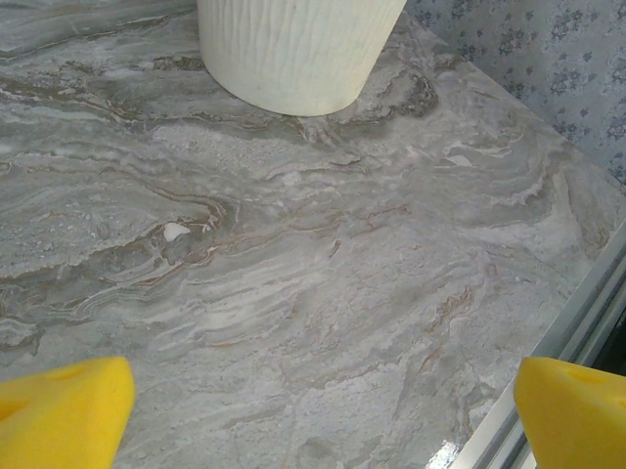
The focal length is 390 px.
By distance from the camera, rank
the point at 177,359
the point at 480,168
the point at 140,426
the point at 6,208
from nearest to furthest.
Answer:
the point at 140,426 < the point at 177,359 < the point at 6,208 < the point at 480,168

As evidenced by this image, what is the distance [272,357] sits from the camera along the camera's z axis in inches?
11.92

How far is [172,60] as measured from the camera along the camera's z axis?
18.13 inches

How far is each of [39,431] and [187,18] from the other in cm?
57.2

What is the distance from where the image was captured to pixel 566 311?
40.8 centimetres

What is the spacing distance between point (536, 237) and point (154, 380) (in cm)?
43.4

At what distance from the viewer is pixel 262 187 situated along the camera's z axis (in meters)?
0.391

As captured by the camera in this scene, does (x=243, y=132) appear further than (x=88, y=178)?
Yes

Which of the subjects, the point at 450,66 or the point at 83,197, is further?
the point at 450,66

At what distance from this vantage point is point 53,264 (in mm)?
297

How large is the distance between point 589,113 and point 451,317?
502mm

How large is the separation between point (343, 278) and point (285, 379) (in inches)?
4.18

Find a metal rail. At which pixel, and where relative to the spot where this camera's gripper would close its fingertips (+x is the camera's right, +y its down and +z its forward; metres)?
(577, 313), offset (0.280, 0.050, 0.318)

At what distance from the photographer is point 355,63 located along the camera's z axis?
1.389 ft

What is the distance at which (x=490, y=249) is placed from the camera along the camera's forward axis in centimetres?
42.7

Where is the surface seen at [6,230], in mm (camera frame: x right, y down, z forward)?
(-248, -4, 302)

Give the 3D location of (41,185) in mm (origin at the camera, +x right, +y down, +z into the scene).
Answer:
(-240, -44, 330)

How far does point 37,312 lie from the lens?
0.905 ft
